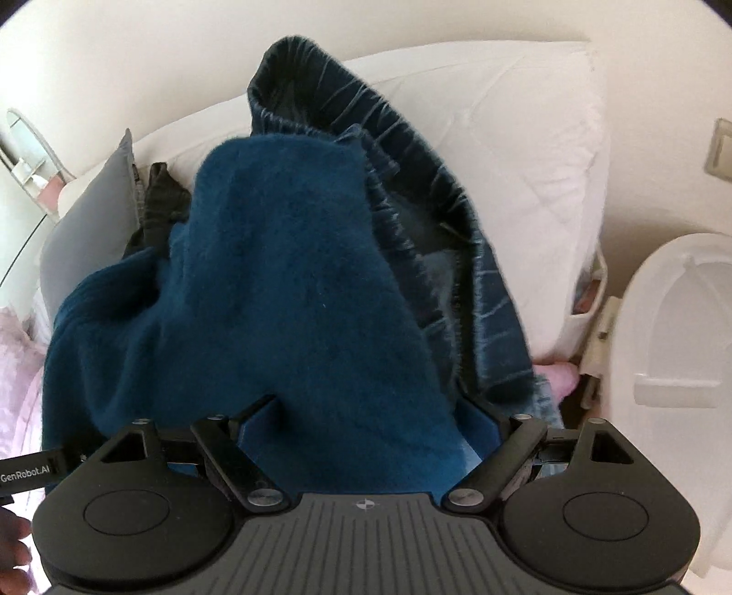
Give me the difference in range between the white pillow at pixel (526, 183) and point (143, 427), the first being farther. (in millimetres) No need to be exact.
~161mm
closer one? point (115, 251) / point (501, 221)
point (501, 221)
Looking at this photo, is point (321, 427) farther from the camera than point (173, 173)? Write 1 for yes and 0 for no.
0
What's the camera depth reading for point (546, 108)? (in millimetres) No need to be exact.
~204mm
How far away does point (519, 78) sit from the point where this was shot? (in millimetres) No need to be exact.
~201mm
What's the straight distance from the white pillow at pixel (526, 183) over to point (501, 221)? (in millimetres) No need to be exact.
~40mm
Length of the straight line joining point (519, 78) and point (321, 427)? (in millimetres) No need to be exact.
~285mm
